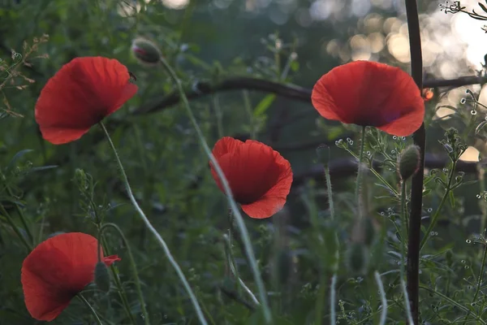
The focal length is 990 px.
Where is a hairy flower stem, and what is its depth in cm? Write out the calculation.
Position in the image: (439, 207)
Endpoints: (420, 251), (455, 162)
Span in the image = sqrt((455 - 420)^2 + (251 - 162)^2) = 96 px
True span: about 6.5 cm
Depth = focal length * true span / span in the image = 990 * 6.5 / 96 = 67.0 cm
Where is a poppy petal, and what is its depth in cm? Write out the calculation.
Position in the image: (370, 97)
Endpoints: (314, 86), (424, 108)
Span in the image = sqrt((424 - 314)^2 + (108 - 86)^2) = 112 px
True span: about 7.0 cm
Depth = focal length * true span / span in the image = 990 * 7.0 / 112 = 61.9 cm
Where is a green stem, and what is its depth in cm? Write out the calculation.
Position in the image: (228, 196)
Endpoints: (162, 57), (272, 322)
Span in the image = sqrt((272 - 162)^2 + (322 - 57)^2) = 287 px
True span: about 15.0 cm
Depth = focal length * true span / span in the image = 990 * 15.0 / 287 = 51.7 cm
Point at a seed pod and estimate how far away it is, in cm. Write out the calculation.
Position in the image: (409, 162)
Endpoints: (403, 180), (414, 145)
Span in the image = sqrt((414 - 403)^2 + (180 - 145)^2) = 37 px
True span: about 2.2 cm
Depth = focal length * true span / span in the image = 990 * 2.2 / 37 = 58.9 cm
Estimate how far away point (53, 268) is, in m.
0.644
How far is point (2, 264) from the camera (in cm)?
84.7
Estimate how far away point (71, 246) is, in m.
0.651
